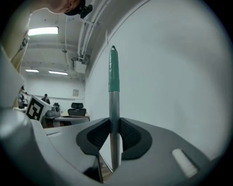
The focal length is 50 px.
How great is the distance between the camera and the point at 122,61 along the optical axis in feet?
1.559

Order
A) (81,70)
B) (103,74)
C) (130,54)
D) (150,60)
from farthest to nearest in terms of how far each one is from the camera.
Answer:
(81,70) > (103,74) > (130,54) > (150,60)

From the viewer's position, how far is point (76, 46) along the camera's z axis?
5.716 feet

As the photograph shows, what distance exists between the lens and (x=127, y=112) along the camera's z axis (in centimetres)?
38.3

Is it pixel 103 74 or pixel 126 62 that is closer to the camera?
pixel 126 62

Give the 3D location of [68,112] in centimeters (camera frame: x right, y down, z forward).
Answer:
(-129.9, 58.8, 121.1)

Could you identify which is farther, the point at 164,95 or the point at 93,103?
the point at 93,103

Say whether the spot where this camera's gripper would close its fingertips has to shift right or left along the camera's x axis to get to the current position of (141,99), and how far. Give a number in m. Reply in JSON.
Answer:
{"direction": "right", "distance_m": 0.164}

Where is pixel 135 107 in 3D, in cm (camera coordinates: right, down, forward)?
(13.0, 10.6, 33.8)

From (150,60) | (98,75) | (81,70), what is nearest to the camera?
(150,60)

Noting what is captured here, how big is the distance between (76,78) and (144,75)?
520.1 cm

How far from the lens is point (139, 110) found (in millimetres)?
310

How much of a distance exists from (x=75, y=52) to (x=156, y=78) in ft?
10.376

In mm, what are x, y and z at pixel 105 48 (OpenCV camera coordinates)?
(-203, -852, 929)

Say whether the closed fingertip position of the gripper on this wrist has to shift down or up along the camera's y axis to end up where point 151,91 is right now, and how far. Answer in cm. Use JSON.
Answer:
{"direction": "up", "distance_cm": 5.1}

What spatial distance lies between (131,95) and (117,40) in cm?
74.2

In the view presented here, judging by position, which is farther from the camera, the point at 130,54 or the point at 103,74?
the point at 103,74

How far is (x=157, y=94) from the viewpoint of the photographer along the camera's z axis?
0.234 metres

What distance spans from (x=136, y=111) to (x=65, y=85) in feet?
17.808

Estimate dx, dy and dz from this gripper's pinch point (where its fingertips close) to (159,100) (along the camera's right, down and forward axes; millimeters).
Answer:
(222, -9, 117)

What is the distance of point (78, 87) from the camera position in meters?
4.267

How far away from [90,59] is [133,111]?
3014 millimetres

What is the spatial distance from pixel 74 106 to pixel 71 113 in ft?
0.788

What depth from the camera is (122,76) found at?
46.5 centimetres

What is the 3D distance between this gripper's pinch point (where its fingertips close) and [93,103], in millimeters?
1345

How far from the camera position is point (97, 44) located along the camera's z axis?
1.539 meters

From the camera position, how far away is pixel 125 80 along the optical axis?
0.427 metres
